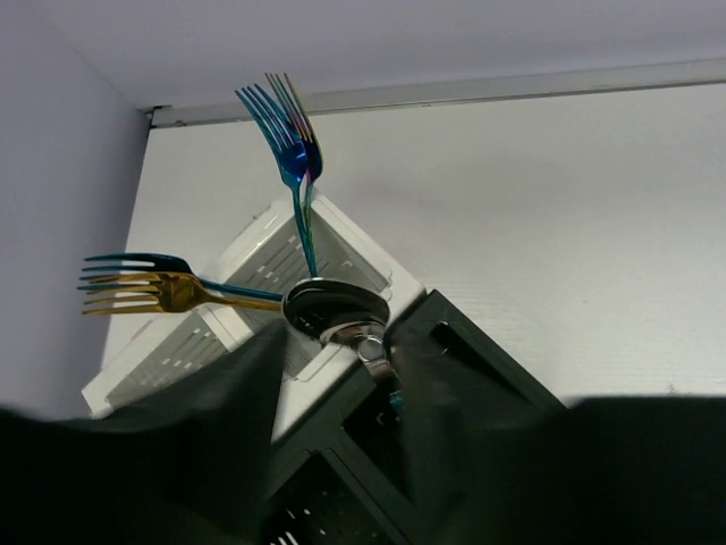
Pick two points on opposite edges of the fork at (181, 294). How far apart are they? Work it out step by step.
Actual size ≈ 2.2 cm
Endpoints: (181, 273), (182, 311)
Size in the image = √((182 - 181)² + (311 - 273)²) = 38 px
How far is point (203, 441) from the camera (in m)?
0.08
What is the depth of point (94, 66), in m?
0.45
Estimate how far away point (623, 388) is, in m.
0.32
